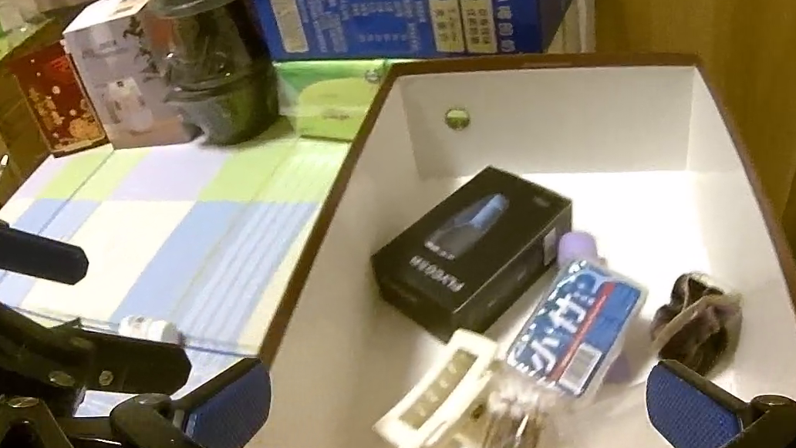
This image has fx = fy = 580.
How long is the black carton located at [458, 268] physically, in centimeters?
approx. 13.4 centimeters

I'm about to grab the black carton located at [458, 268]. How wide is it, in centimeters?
approx. 8.8 centimeters

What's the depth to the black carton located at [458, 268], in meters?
approx. 0.375 meters

